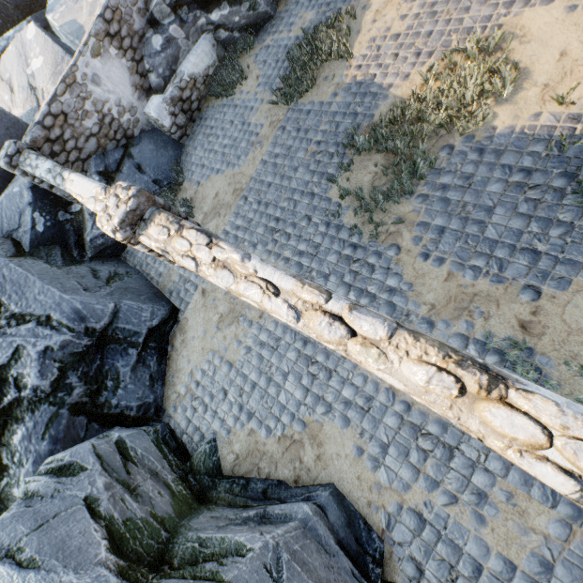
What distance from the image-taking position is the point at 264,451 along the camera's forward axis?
5.41 meters

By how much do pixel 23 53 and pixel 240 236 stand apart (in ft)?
35.3

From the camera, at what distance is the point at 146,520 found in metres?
4.15

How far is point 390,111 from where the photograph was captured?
5.97 metres

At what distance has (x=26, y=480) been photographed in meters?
4.36

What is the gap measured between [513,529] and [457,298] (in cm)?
291

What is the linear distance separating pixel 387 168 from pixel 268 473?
5.96 metres

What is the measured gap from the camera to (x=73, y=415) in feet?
18.9

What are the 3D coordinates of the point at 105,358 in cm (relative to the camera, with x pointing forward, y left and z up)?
(635, 395, -141)

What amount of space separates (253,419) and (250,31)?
35.8ft

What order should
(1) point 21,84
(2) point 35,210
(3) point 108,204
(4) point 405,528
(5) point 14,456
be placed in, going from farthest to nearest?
(1) point 21,84, (2) point 35,210, (5) point 14,456, (4) point 405,528, (3) point 108,204

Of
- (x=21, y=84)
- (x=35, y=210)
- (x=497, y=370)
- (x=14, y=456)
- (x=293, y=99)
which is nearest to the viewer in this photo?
(x=497, y=370)

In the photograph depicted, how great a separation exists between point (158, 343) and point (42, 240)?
4572 millimetres

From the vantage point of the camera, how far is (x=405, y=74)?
618 cm

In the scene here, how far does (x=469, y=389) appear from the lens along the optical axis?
1.76 m

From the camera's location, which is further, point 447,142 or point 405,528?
point 447,142

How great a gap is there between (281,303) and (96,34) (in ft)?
31.7

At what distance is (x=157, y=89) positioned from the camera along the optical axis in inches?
353

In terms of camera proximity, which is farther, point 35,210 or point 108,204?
point 35,210

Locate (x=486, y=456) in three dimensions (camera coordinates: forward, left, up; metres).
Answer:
(3.96, -2.54, -2.15)

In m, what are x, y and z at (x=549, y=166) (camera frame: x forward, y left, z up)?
(4.51, -3.86, 1.87)

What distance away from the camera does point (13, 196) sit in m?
8.08

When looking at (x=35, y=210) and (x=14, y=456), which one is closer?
(x=14, y=456)
